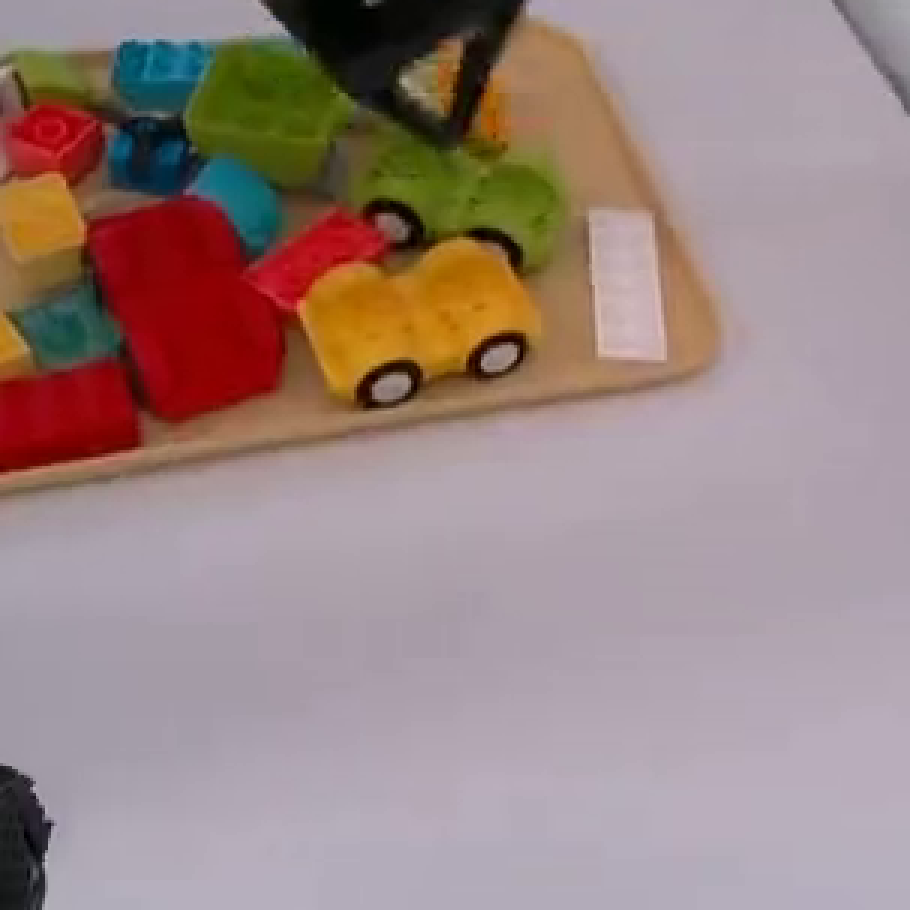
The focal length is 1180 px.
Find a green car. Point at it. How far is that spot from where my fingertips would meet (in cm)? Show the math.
Where the fingertips would meet: pixel (612, 827), depth ~ 9.5 cm
Green car: pixel (424, 193), depth ~ 54.3 cm
Ahead = object depth - fingertip depth = 54.3 - 9.5 = 44.8 cm
Right of the fingertips ~ -8.3 cm
Down from the fingertips ~ -12.8 cm
Total distance = sqrt(ahead**2 + right**2 + down**2) = sqrt(44.8**2 + (-8.3)**2 + (-12.8)**2) = 47.3 cm
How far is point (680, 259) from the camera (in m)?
0.569
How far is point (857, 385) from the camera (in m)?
0.543
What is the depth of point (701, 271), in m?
0.561
